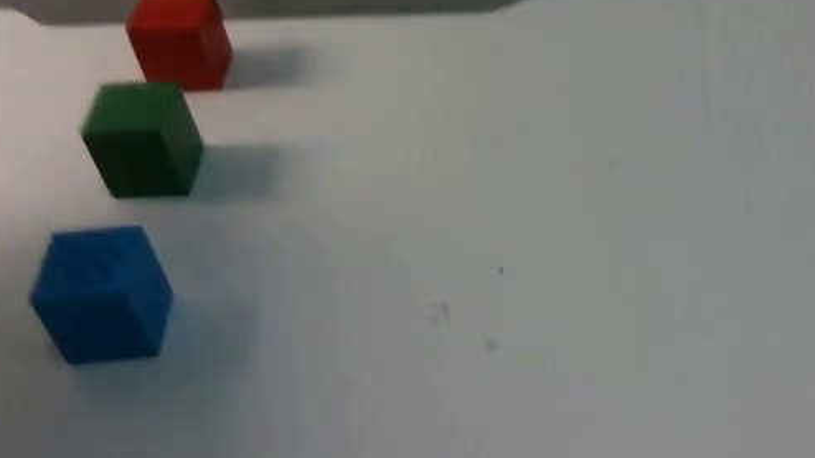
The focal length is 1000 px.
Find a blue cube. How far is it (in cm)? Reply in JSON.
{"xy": [103, 294], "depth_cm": 51.2}
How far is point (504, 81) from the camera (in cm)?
69.8
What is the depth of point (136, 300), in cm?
52.6
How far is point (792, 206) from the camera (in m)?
0.591
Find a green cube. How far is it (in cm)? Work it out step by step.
Location: (142, 137)
Edge pixels: (85, 142), (200, 137)
Span in the image = sqrt((200 - 85)^2 + (142 - 137)^2) = 115 px
Actual span ≈ 7.1 cm
Distance from the camera = focal length * actual span / span in the image = 1000 * 7.1 / 115 = 61.7 cm
